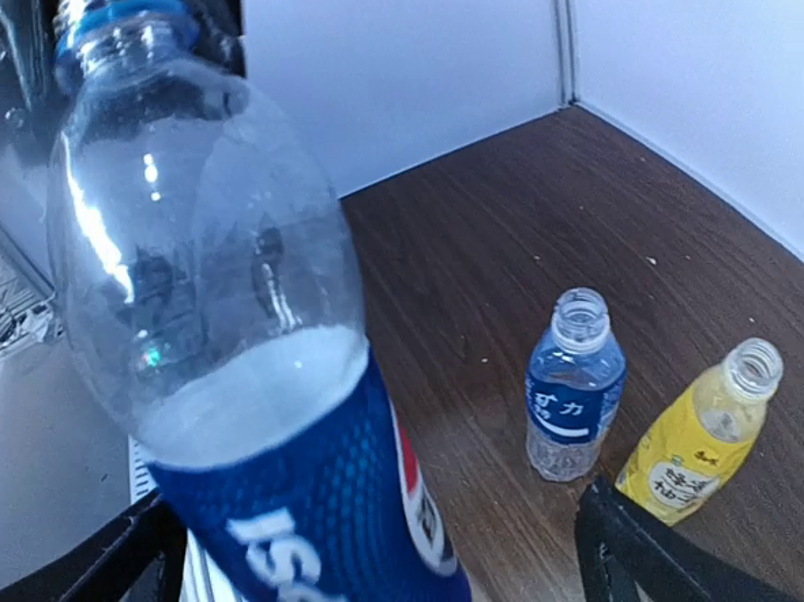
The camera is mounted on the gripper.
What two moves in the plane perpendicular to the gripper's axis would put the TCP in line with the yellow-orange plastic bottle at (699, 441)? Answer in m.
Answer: Right: 0.171 m, down: 0.073 m.
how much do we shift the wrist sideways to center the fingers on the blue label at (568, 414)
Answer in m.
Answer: Right: 0.113 m.
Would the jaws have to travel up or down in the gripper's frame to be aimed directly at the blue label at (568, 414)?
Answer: Down.
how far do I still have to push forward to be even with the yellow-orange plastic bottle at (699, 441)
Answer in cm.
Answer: 7.8 cm.
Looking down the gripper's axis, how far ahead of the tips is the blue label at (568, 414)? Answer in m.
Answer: 0.132 m.
